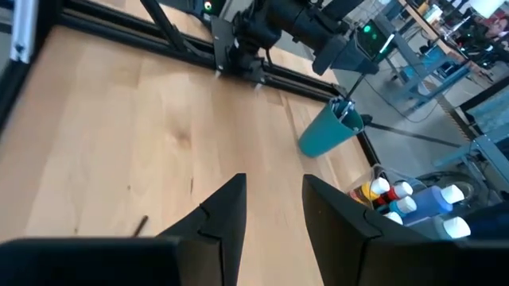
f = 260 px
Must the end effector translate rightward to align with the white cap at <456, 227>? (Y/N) Y
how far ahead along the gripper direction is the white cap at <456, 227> approx. 22.6 centimetres
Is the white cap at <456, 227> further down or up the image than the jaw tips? down
